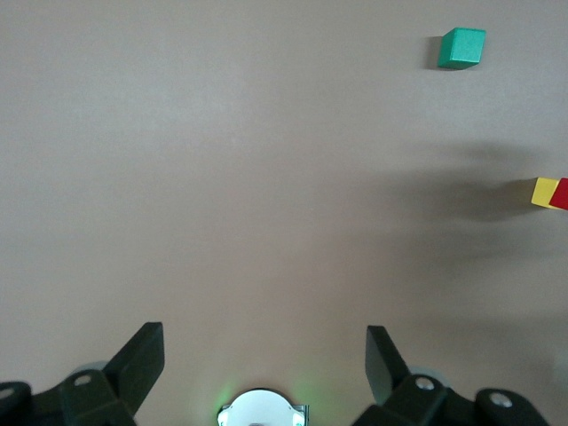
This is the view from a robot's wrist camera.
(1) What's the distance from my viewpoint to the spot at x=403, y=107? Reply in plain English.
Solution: The spot at x=403, y=107 sits about 610 mm away.
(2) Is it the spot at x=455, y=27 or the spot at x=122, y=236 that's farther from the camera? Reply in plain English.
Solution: Looks like the spot at x=122, y=236.
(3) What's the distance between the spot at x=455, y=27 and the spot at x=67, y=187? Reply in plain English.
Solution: About 740 mm apart.
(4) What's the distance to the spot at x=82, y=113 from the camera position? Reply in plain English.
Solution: 626 mm from the camera.
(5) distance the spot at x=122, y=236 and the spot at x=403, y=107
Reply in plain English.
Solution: About 586 mm, straight-line.
